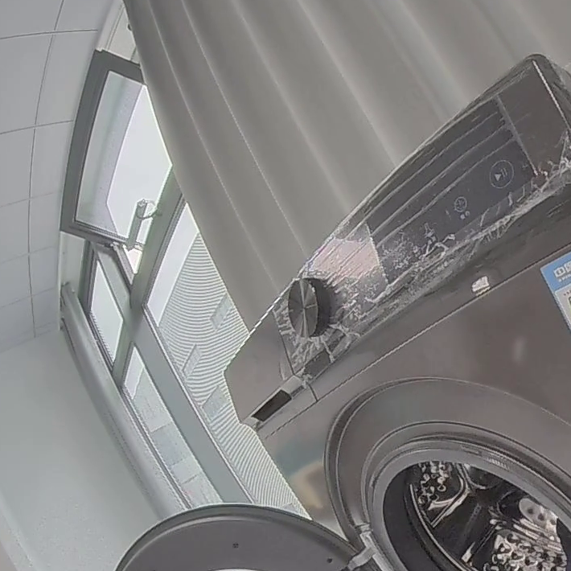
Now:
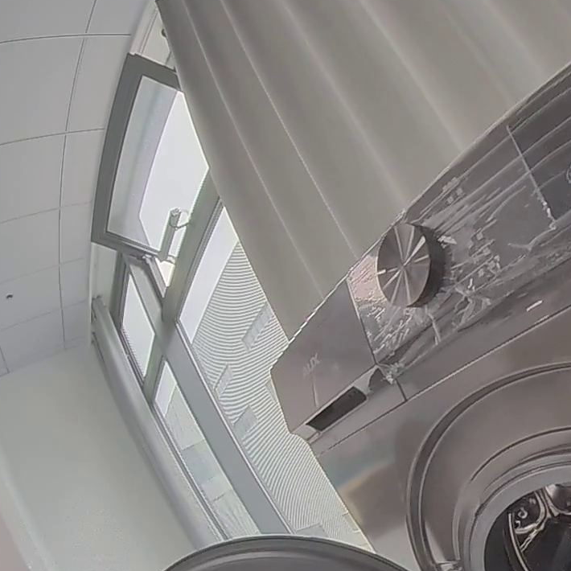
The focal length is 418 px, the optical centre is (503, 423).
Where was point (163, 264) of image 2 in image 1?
[131, 252]
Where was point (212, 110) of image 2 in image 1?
[175, 110]
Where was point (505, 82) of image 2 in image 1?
[433, 100]
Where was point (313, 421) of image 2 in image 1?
[256, 414]
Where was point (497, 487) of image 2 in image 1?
[384, 464]
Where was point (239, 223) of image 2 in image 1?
[200, 218]
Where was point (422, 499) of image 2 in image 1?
[338, 475]
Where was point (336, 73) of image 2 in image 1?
[286, 84]
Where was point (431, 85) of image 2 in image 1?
[368, 101]
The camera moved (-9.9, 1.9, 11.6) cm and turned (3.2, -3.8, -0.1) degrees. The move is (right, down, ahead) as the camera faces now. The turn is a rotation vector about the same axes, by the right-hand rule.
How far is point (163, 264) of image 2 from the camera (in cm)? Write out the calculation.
Match in image 1: (131, 252)
Lens distortion: too large to triangulate
Depth ≈ 203.1 cm
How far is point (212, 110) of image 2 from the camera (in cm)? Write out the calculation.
Match in image 1: (175, 110)
Lens distortion: too large to triangulate
Depth ≈ 102.6 cm
